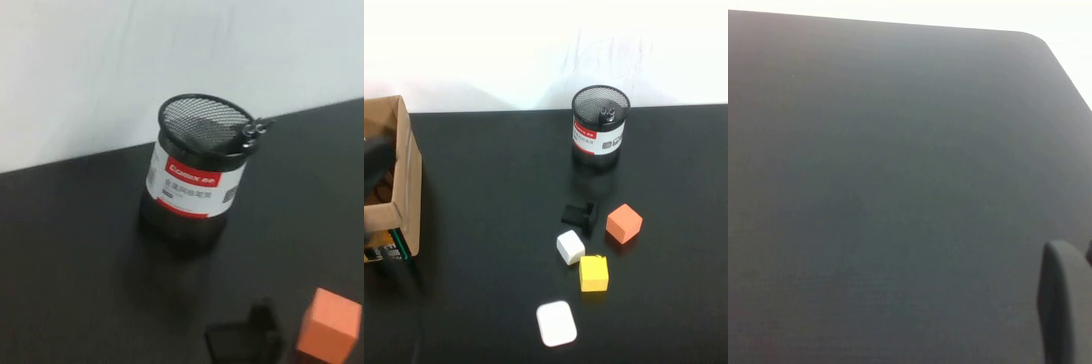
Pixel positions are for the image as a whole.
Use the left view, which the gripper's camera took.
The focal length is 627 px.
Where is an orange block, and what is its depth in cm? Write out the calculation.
Pixel: (328, 327)
Opposite edges: (304, 317), (357, 339)
Size in the image = √((357 - 304)² + (339 - 317)²) = 57 px
Physical size ≈ 4.1 cm
Distance from the camera = focal length × physical size / size in the image = 627 × 4.1 / 57 = 45.1 cm
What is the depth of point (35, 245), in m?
0.50
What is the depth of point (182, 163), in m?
0.51
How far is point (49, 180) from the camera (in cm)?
56.8
